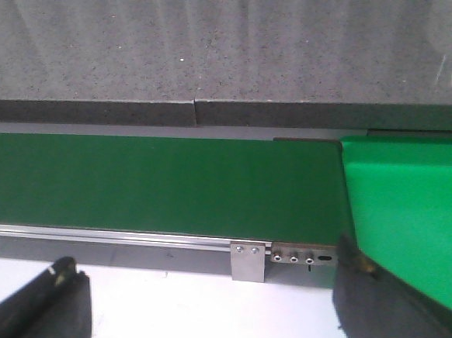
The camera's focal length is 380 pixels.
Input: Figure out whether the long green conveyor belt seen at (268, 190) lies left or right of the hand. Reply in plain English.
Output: Right, no doubt.
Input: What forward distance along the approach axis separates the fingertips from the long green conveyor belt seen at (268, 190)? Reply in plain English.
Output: 10.9 in from the fingertips.
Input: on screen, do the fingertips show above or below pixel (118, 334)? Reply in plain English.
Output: In the picture, the fingertips are above pixel (118, 334).
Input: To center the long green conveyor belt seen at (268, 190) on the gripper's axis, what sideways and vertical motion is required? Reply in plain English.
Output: You'd move 2.6 in to the right and 3.3 in down.
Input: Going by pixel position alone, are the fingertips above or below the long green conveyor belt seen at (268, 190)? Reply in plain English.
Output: The fingertips appear below the long green conveyor belt seen at (268, 190) in the photo.
